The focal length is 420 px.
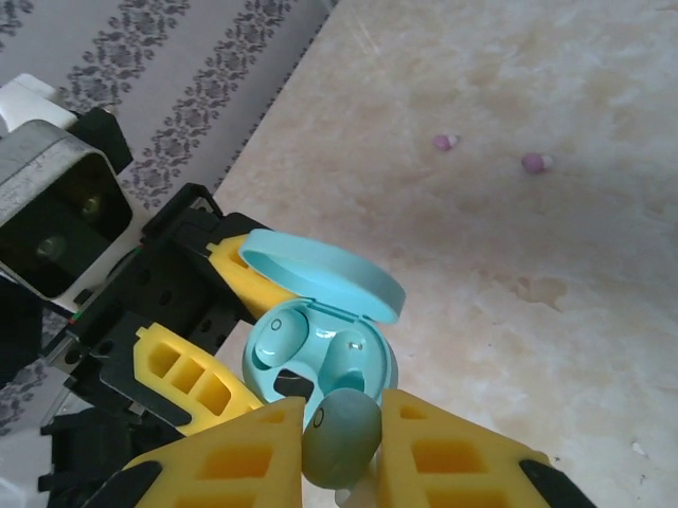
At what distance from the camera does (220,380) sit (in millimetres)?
145

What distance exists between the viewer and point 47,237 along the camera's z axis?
12.2 cm

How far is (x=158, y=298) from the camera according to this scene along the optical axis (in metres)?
0.18

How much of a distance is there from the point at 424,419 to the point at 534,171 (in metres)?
0.38

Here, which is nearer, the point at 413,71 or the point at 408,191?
the point at 408,191

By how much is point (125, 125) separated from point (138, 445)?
1.487 ft

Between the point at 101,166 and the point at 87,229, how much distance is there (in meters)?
0.02

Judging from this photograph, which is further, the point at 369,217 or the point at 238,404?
the point at 369,217

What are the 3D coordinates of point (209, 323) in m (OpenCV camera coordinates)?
(-0.064, 0.032, 0.205)

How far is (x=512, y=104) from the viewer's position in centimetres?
45.0

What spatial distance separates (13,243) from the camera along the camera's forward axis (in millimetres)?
113

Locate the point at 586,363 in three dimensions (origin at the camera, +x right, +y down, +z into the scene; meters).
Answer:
(0.188, 0.080, 0.315)

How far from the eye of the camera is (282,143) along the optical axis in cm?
64.2

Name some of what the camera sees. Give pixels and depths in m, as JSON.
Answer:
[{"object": "table", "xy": [593, 265], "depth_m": 0.341}]

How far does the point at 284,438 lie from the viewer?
0.07 m

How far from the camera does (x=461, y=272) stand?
0.40 metres

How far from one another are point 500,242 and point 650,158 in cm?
14.1

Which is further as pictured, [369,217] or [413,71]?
[413,71]
